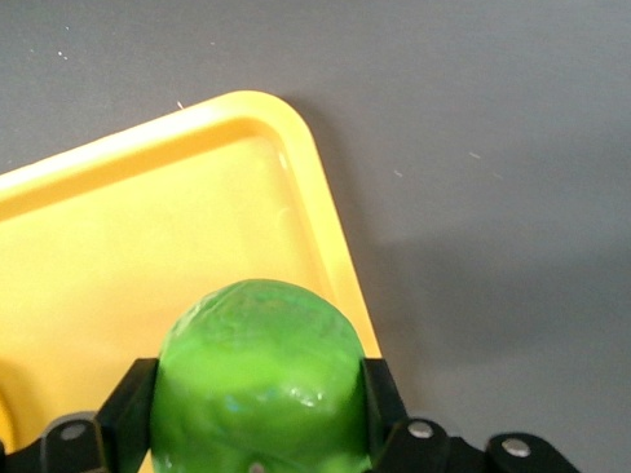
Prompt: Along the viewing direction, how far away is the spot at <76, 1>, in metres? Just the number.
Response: 0.274

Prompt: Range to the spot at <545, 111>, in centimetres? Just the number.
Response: 27.1

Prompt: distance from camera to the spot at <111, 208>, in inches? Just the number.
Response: 11.6

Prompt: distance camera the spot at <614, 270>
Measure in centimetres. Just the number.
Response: 28.5

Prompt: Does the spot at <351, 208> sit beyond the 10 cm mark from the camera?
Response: Yes.

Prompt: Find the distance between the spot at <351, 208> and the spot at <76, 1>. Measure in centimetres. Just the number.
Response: 19.9

